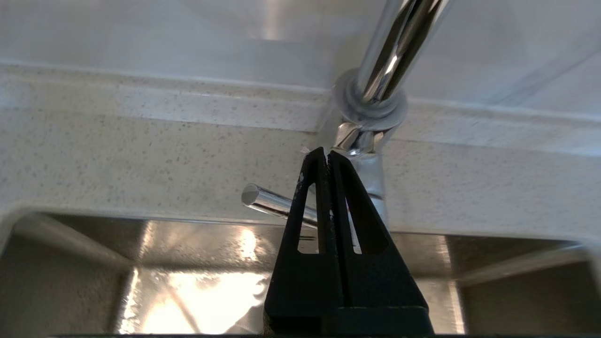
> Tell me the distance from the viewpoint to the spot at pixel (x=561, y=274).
roughly 29.5 cm
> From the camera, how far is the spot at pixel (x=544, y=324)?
roughly 30.5 cm
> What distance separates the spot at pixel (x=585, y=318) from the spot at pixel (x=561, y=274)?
roughly 3.9 cm
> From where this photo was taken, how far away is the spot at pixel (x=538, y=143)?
roughly 37.0 cm
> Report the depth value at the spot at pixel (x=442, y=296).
roughly 41.9 cm
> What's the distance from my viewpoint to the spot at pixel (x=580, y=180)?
roughly 35.8 cm
